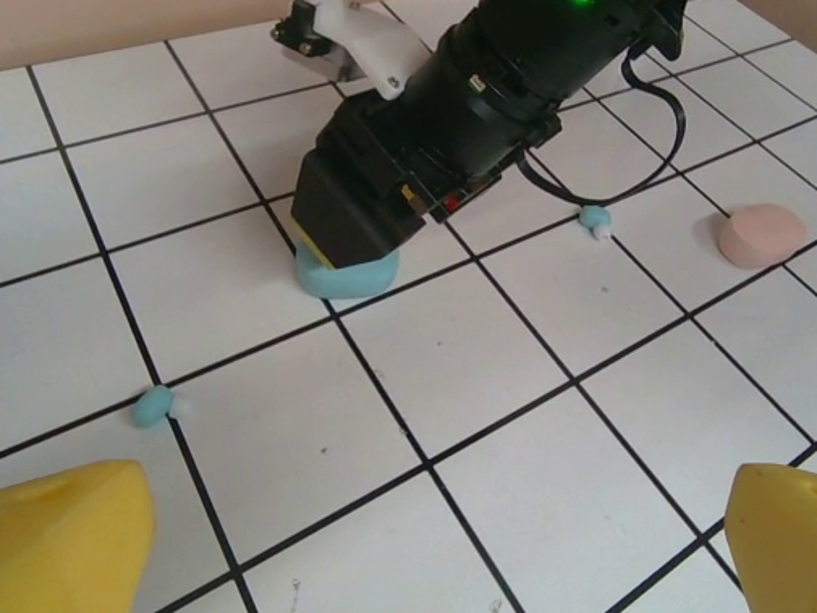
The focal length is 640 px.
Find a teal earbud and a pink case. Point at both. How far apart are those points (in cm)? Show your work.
Teal earbud: pixel (154, 406), depth ≈ 30.7 cm
Pink case: pixel (761, 235), depth ≈ 43.2 cm
Gap across the image ≈ 36.8 cm
Depth gap = 43.2 - 30.7 = 12.5 cm
Straight-line distance = √(gap across the image² + depth gap²) = √(36.8² + 12.5²) = 38.9 cm
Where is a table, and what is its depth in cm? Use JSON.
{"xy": [563, 403], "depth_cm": 35.3}
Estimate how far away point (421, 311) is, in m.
0.38
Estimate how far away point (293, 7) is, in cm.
29.7
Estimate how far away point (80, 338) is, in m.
0.34
